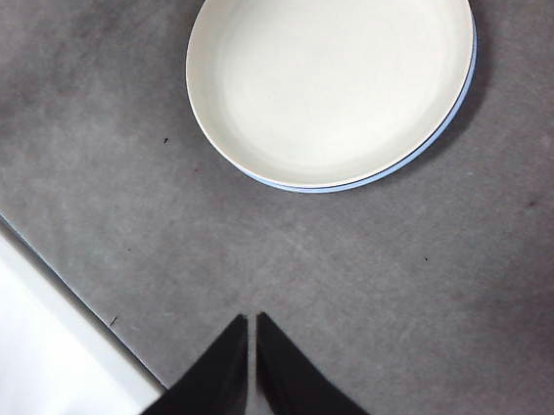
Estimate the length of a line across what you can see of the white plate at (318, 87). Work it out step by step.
True size ~ 19.8 cm
Edges: (188, 89), (464, 89)
Size in pixels = 464 - 188 = 276 px
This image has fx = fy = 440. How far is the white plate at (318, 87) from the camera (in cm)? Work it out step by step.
Distance from the camera = focal length * true size / size in pixels = 440 * 19.8 / 276 = 31.6 cm
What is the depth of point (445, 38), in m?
0.30
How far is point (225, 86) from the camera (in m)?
0.36
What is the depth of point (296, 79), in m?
0.35
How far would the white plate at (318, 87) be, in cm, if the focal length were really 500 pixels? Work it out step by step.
Distance from the camera = focal length * true size / size in pixels = 500 * 19.8 / 276 = 35.9 cm
